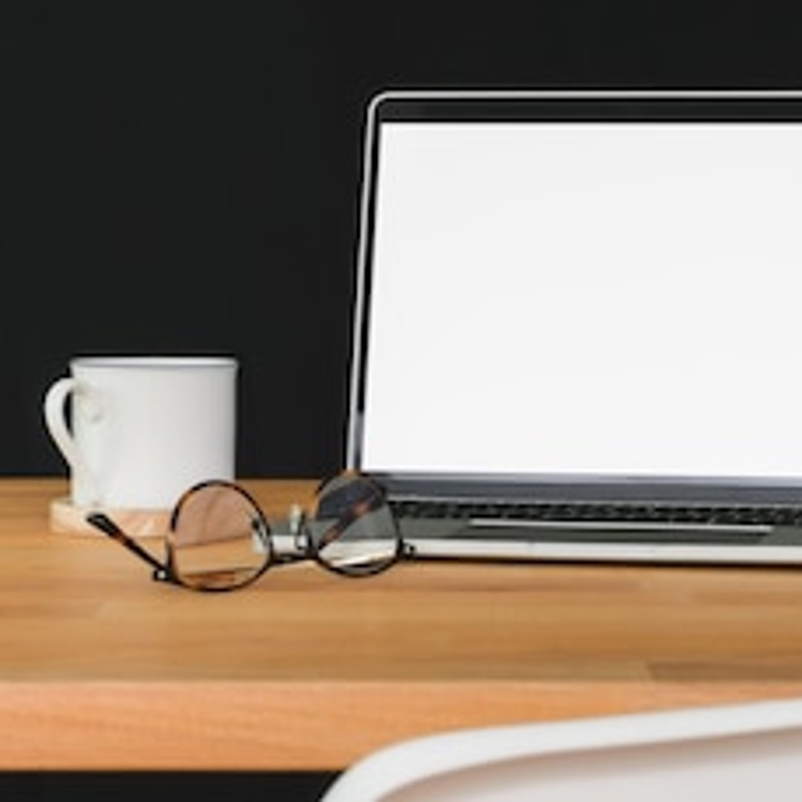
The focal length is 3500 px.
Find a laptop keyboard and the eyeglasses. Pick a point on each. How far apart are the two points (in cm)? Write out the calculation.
Laptop keyboard: pixel (667, 513), depth: about 168.4 cm
Eyeglasses: pixel (246, 534), depth: about 167.8 cm
Offset across the image: about 20.2 cm
Depth offset = 168.4 - 167.8 = 0.6 cm
Straight-line distance = sqrt(offset across the image^2 + depth offset^2) = sqrt(20.2^2 + 0.6^2) = 20.2 cm
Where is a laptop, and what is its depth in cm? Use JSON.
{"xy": [667, 323], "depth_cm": 180.4}
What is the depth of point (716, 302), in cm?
180.2
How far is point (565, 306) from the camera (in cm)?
181.4
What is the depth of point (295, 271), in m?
2.288
